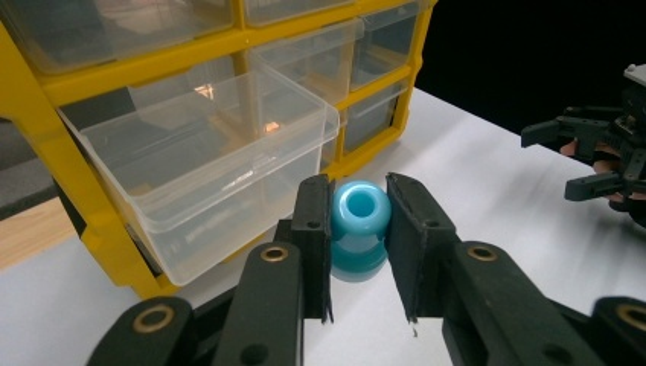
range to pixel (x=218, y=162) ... 0.151 m
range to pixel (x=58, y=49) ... 0.159 m
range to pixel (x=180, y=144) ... 0.208 m
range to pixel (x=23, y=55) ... 0.152 m
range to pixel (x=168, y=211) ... 0.136 m
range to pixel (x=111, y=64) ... 0.178 m
